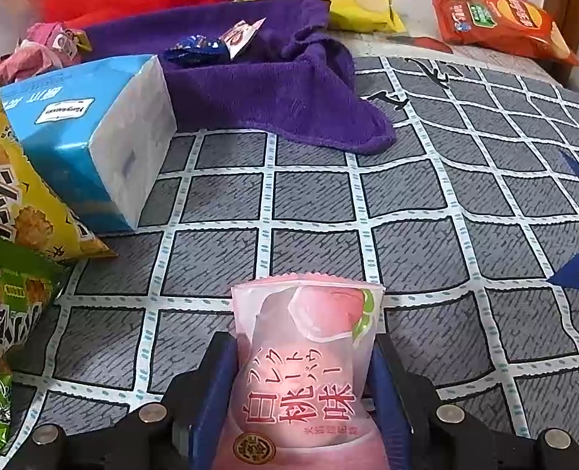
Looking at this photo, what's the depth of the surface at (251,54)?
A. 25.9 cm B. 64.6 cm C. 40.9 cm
A
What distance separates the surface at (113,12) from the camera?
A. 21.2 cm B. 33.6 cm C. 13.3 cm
B
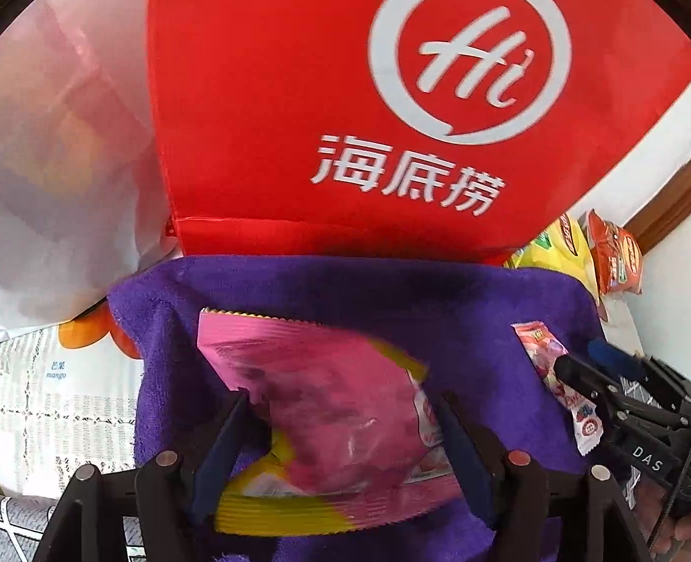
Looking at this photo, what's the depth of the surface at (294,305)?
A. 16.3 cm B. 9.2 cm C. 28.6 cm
A
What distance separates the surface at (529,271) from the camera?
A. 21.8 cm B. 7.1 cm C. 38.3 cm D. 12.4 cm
A
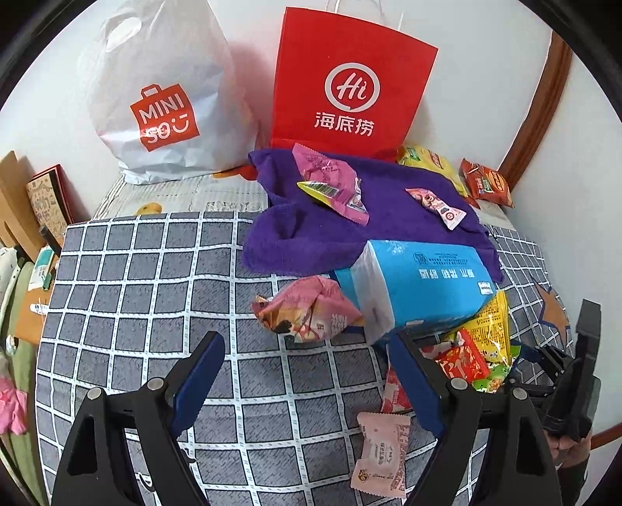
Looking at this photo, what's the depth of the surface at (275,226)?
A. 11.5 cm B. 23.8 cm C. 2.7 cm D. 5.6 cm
B
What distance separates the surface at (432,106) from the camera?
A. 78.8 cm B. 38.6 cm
B
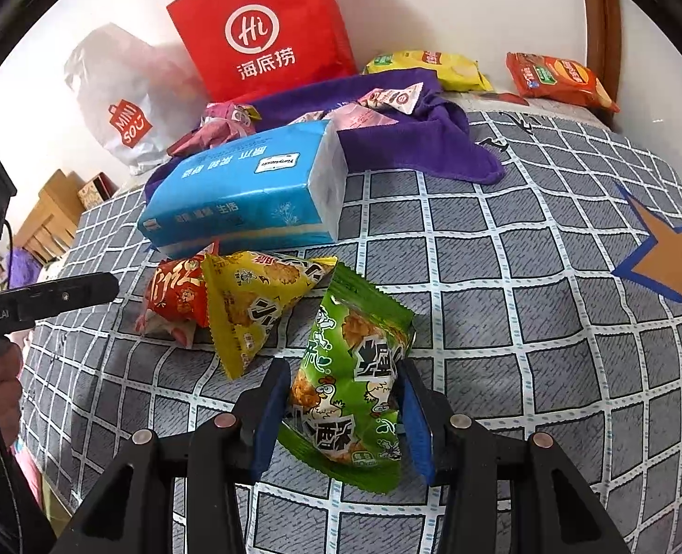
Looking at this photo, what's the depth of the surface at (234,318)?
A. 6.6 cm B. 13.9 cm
B
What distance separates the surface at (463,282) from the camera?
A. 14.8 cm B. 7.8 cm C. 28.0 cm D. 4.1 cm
A
